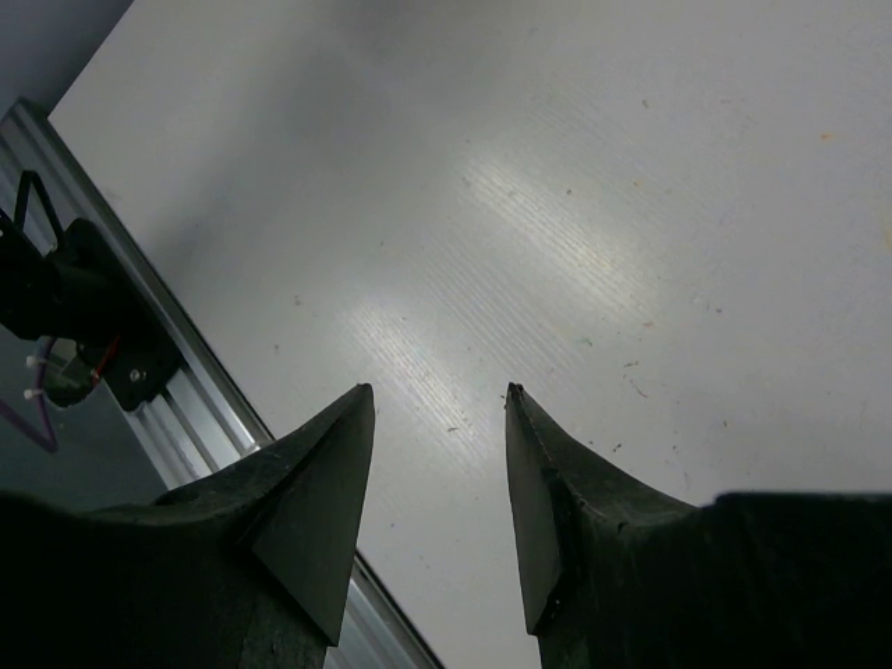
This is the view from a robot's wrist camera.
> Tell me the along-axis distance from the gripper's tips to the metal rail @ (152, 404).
167 millimetres
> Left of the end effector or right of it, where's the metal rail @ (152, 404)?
left
